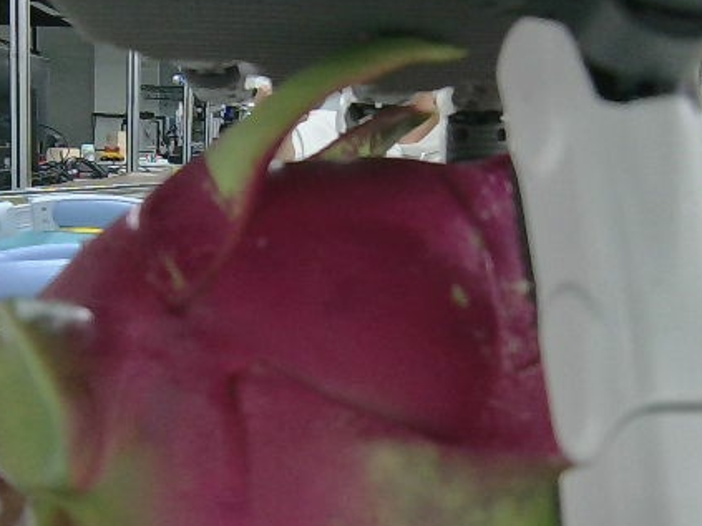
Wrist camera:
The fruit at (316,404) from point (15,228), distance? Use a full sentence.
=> The estimated distance from point (15,228) to the fruit at (316,404) is 49.5 cm.
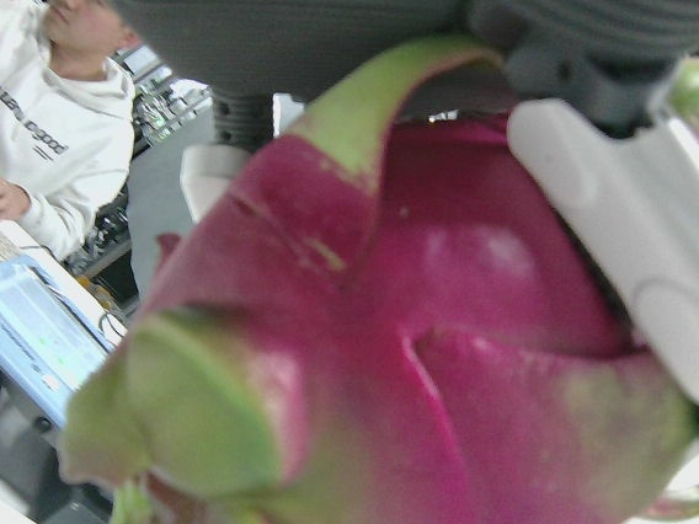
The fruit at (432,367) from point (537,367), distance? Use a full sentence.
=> The estimated distance from point (537,367) to the fruit at (432,367) is 1.4 cm.
